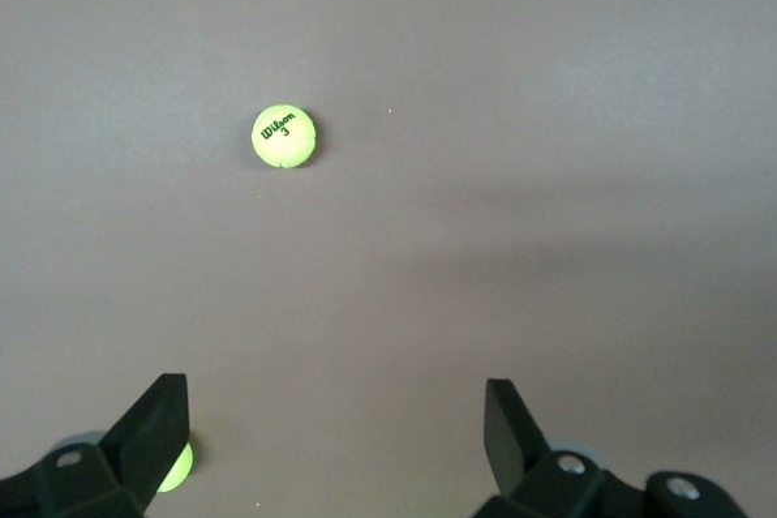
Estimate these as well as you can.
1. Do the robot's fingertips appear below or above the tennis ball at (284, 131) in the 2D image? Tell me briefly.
The robot's fingertips appear below the tennis ball at (284, 131) in the 2D image.
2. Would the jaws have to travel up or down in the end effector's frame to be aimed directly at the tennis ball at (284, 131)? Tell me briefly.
Shift up.
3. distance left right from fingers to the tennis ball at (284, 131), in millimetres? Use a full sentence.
Relative to the jaws, the side-to-side position of the tennis ball at (284, 131) is 78 millimetres to the left.
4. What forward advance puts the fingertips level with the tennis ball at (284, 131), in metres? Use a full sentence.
The along-axis distance from the fingertips to the tennis ball at (284, 131) works out to 0.375 metres.
